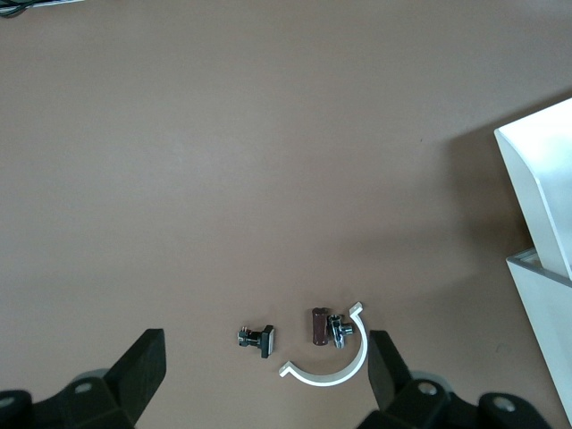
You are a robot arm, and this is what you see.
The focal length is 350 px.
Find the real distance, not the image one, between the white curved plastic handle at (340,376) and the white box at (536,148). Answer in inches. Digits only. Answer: 19.6
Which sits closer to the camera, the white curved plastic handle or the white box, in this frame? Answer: white box
